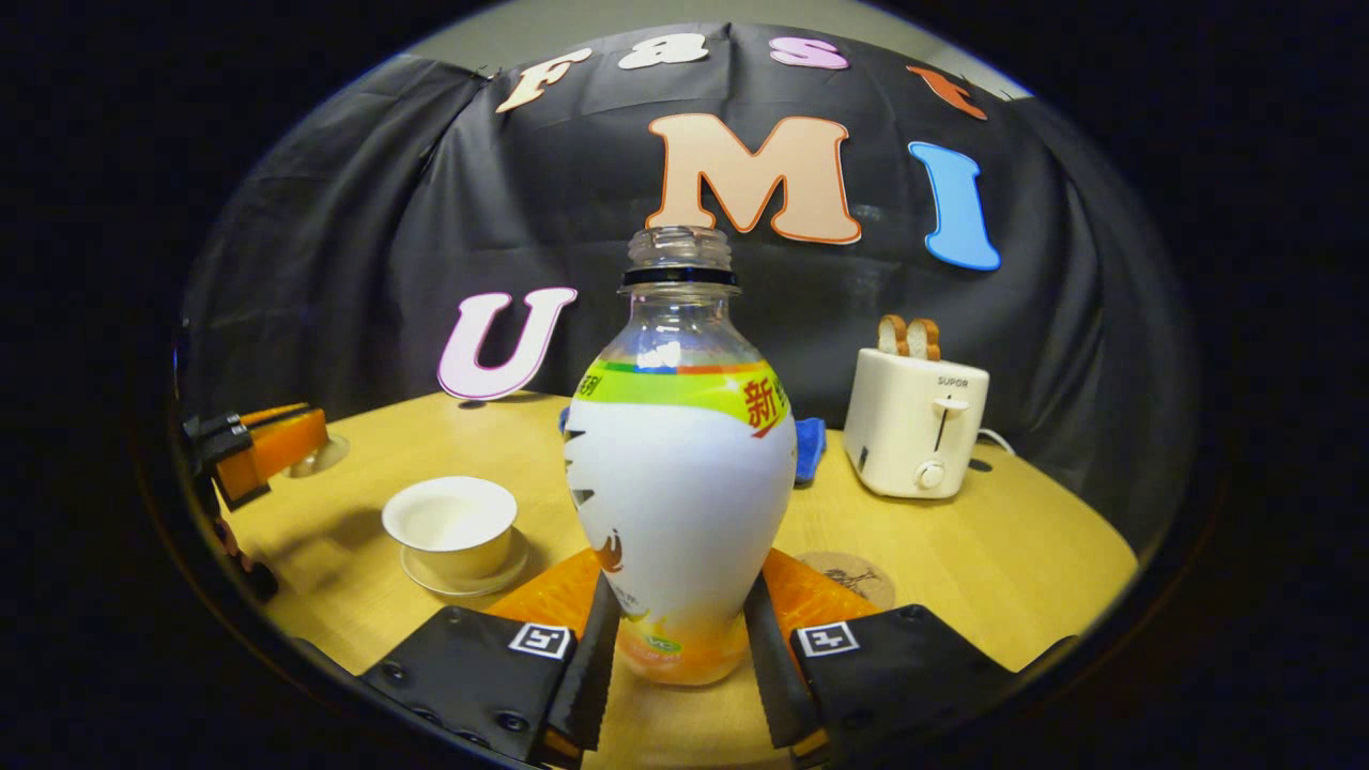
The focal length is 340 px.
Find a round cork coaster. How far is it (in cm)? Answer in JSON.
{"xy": [843, 568], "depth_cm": 21.7}
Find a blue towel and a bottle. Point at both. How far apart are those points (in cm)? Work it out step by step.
Blue towel: pixel (810, 426), depth ≈ 53.4 cm
Bottle: pixel (681, 442), depth ≈ 6.8 cm
Gap in the image plane ≈ 21.1 cm
Depth gap = 53.4 - 6.8 = 46.6 cm
Total distance = √(gap in the image plane² + depth gap²) = √(21.1² + 46.6²) = 51.2 cm
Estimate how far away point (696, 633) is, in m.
0.09
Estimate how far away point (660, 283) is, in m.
0.08
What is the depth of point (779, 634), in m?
0.07
